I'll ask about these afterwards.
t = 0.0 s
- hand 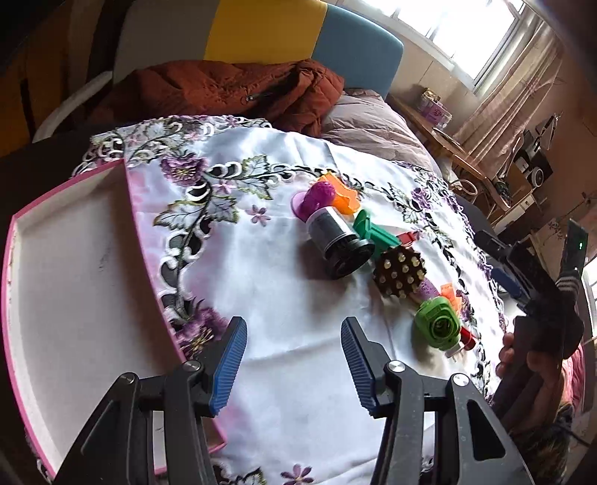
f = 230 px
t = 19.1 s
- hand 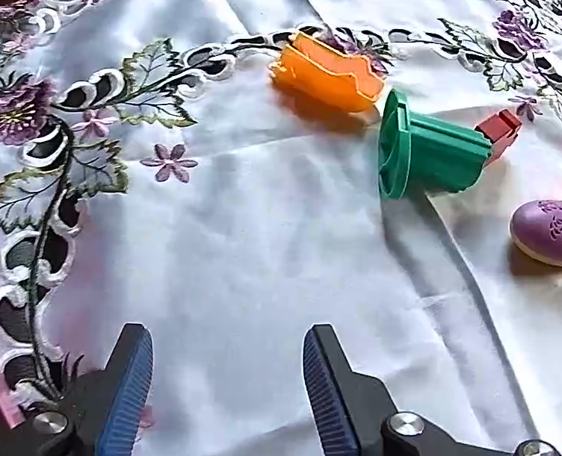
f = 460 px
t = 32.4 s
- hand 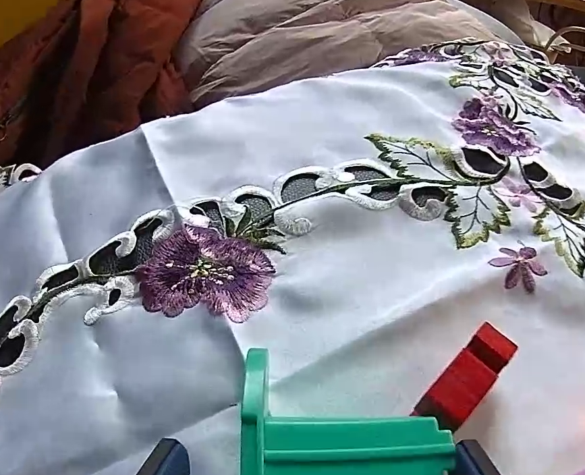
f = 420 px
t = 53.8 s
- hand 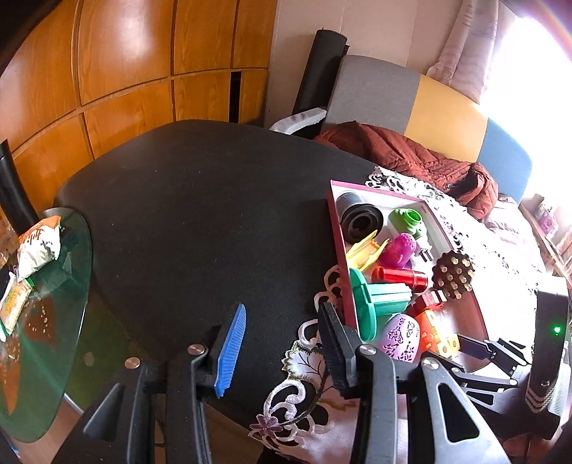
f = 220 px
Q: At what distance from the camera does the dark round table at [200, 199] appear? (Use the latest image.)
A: 31.4 centimetres
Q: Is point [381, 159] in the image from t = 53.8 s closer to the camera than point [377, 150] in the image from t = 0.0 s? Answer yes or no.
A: no
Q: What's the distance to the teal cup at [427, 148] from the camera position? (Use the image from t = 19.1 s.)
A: 23.6 centimetres
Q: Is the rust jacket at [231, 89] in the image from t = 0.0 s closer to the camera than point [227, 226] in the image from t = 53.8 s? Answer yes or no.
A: no
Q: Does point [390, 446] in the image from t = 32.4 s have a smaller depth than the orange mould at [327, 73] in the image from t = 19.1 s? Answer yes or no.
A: yes
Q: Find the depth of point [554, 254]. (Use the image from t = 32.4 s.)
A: 18.1 centimetres
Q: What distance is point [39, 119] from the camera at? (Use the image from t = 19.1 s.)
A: 25.3 centimetres
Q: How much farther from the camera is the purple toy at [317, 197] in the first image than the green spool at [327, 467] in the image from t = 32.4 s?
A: 16.2 centimetres
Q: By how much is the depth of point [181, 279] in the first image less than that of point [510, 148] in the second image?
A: 9.4 centimetres
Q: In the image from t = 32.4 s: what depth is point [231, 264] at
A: 17.9 centimetres
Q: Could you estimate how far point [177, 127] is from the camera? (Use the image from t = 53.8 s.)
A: 55.3 centimetres
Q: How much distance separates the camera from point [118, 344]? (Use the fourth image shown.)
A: 16.4 centimetres
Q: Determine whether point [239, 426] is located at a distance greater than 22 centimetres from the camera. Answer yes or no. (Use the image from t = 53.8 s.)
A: no
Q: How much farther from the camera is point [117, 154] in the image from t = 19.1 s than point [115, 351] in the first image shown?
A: 9.5 centimetres
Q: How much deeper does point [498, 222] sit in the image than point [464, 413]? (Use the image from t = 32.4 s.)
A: 8.9 centimetres
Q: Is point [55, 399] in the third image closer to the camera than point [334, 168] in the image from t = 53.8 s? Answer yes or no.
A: yes
